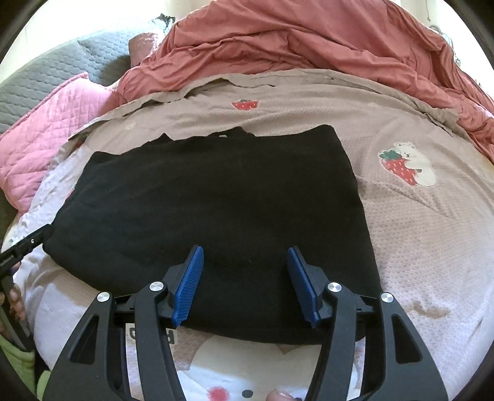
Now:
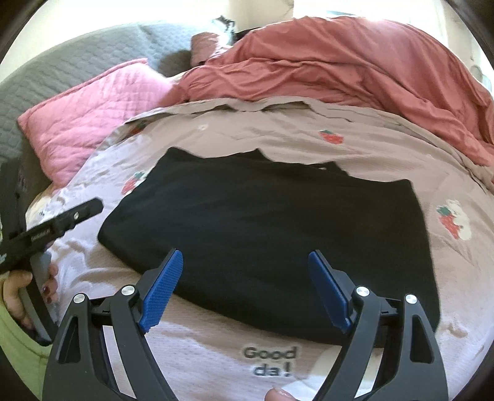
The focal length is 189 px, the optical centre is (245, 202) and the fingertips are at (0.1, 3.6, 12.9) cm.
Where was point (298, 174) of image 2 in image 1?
[200, 147]
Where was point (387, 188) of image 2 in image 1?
[302, 140]
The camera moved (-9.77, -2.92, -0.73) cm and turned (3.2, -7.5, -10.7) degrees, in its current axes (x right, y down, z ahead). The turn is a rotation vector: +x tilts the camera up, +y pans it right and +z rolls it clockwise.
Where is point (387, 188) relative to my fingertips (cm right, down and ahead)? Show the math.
Same point in image 1: (302, 140)
Lens distortion: too large to triangulate
Estimated depth: about 21.0 cm
Right of the camera: about 20.0 cm
Down from the camera: about -2.0 cm
Offset = (right, down, depth) - fingertips = (20.0, -2.0, 21.0) - (0.1, 3.6, 12.9) = (19.9, -5.6, 8.1) cm
Would closing now pinch that exact spot? no
